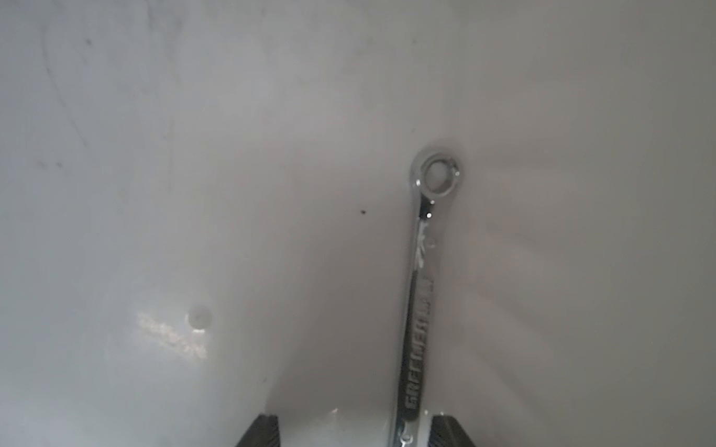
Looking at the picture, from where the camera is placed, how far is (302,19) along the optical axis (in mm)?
82

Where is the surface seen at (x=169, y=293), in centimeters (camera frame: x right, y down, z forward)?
(-4.8, 1.7, 9.0)

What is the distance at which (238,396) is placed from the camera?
9.8 cm

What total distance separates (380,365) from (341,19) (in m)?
0.086

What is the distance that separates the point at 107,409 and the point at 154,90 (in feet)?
0.257

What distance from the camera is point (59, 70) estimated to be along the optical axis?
7.8 cm

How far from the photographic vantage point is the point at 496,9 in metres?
0.088

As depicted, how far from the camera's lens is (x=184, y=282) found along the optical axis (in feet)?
0.295

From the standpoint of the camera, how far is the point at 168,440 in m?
0.097

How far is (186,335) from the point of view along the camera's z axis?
9.2cm

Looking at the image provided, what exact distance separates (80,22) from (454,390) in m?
0.130

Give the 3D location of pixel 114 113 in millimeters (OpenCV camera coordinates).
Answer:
(-56, -24, 81)

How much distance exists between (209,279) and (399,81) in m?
0.067

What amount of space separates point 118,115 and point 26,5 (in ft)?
0.088

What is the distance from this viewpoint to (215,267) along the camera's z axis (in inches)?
3.57

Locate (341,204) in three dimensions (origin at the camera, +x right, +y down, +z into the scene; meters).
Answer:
(-0.004, -0.004, 0.091)

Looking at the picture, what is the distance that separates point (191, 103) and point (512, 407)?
0.123 meters

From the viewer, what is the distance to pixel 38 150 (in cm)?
8.1
